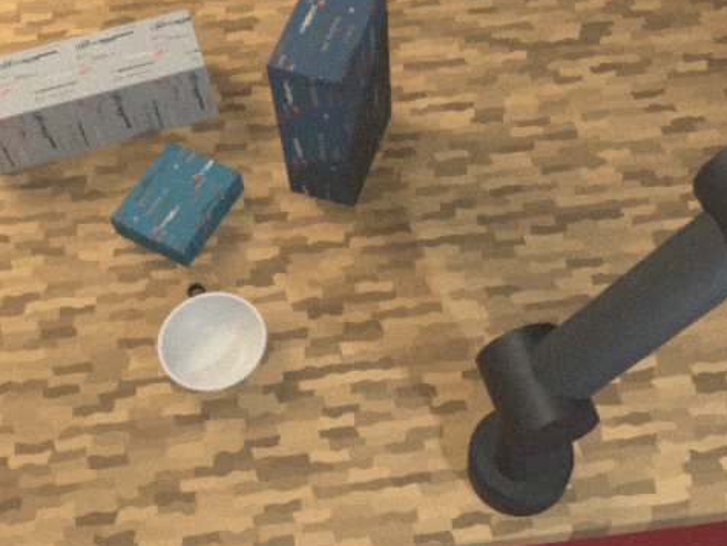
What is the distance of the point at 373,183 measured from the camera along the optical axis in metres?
0.907

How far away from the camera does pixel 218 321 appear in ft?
2.763

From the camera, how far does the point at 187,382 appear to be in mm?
802

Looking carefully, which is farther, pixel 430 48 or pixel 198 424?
pixel 430 48

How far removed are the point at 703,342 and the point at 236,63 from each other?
48.6cm

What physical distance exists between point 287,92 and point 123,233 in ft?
0.669

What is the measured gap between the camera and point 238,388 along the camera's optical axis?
2.689 feet

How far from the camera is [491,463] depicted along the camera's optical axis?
29.28 inches

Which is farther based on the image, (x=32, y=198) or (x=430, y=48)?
(x=430, y=48)

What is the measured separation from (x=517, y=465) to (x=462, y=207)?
26.0 centimetres

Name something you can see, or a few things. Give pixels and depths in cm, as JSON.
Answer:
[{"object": "box", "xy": [86, 92], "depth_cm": 88.0}, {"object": "bowl", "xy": [212, 341], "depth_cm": 83.6}]

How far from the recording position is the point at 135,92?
2.926 ft

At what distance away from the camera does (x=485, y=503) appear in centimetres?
76.1

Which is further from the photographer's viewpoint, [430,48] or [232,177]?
[430,48]

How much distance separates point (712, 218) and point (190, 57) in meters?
0.509

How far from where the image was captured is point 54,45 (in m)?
0.908

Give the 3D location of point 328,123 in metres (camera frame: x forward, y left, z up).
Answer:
(0.799, 0.026, 0.114)

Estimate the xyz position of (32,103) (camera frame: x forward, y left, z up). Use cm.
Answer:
(87.7, 27.5, 14.1)
